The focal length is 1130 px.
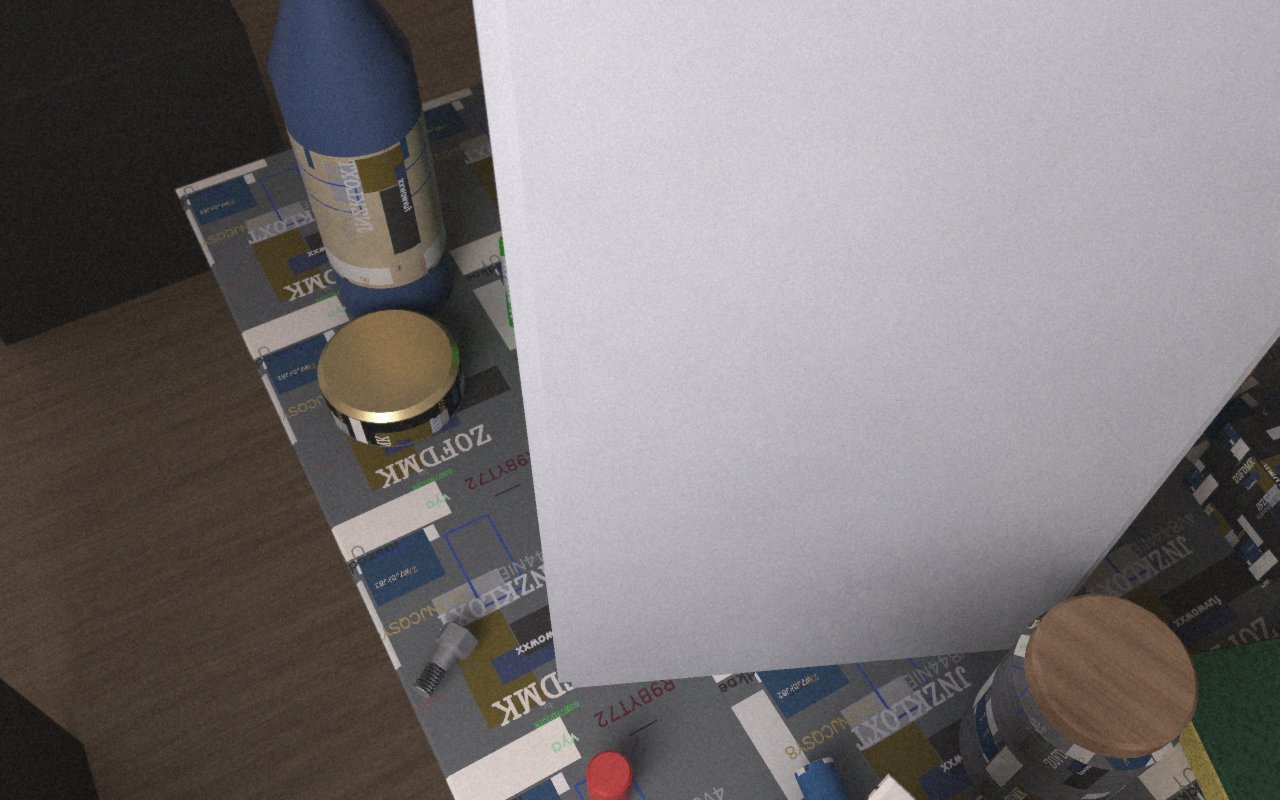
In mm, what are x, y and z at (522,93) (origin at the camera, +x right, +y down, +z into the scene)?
(-28, -73, 269)

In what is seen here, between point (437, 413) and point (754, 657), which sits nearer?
point (754, 657)

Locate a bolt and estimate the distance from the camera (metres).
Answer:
(445,656), 0.593 metres

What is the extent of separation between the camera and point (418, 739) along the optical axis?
133.4 cm

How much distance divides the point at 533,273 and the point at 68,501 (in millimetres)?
1405

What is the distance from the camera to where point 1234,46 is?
0.913 ft

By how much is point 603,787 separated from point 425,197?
0.35 meters

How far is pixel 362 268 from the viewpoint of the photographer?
0.69m

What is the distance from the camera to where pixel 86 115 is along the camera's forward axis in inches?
56.74

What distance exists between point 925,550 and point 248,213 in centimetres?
53.3

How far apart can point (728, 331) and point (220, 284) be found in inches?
20.04

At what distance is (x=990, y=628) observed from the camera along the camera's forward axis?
0.59m

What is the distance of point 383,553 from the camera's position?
0.64 meters

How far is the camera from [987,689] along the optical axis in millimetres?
543

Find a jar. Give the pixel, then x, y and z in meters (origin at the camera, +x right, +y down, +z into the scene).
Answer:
(1079,704), at (0.185, 0.128, 0.473)

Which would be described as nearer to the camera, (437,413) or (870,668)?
(870,668)

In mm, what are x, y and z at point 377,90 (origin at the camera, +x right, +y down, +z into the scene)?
(-136, -161, 585)

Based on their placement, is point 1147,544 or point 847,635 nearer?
point 847,635

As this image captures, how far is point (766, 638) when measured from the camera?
0.57 meters
